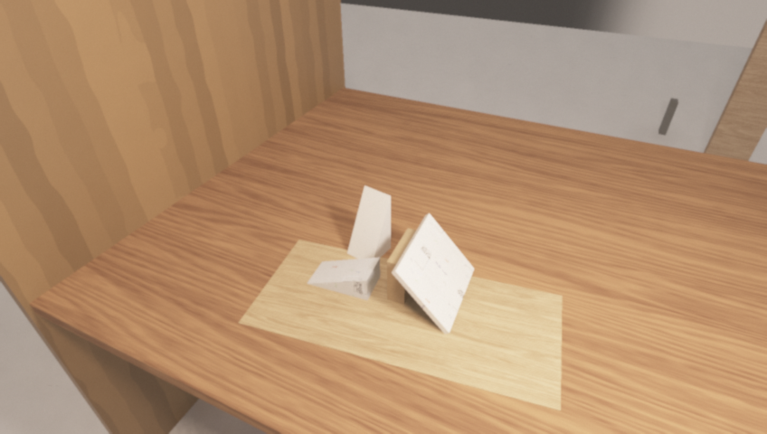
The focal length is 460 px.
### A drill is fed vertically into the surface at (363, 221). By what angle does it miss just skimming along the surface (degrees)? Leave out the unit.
26

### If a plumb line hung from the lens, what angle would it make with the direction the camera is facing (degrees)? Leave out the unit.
53

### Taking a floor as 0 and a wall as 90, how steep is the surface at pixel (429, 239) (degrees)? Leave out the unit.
47

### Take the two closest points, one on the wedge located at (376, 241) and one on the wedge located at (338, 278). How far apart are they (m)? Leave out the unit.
0.024

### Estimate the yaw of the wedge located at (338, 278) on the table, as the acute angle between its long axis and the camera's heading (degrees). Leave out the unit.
69

